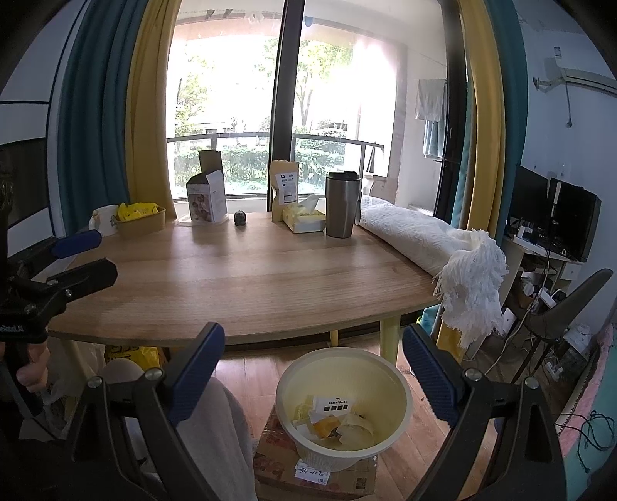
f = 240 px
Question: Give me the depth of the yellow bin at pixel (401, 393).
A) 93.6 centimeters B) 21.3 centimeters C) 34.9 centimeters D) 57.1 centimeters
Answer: C) 34.9 centimeters

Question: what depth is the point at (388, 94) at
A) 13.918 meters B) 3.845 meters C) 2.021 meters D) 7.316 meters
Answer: C) 2.021 meters

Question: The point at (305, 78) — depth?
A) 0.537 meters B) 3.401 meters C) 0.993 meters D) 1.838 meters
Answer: D) 1.838 meters

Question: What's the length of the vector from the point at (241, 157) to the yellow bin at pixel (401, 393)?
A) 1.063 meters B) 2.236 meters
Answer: B) 2.236 meters

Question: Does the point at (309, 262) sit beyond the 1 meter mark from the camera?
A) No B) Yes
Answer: A) No

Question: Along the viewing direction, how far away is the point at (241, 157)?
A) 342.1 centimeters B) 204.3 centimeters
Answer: B) 204.3 centimeters

